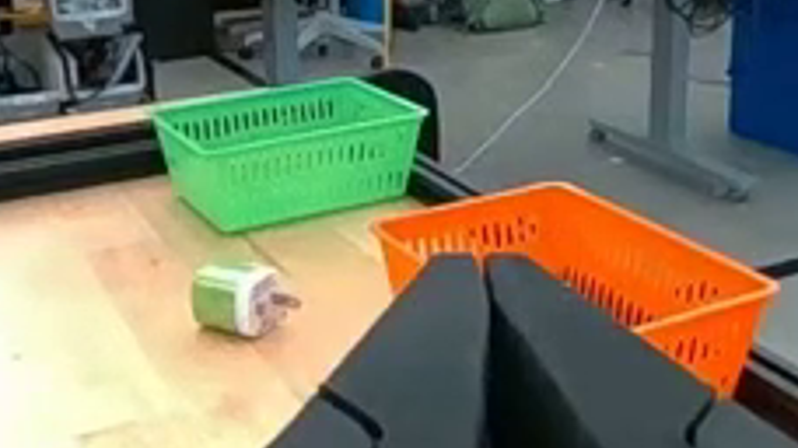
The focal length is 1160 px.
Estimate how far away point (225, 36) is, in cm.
359.7
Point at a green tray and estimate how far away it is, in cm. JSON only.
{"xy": [285, 152], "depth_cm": 67.8}
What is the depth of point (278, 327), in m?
0.559
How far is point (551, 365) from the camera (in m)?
0.082
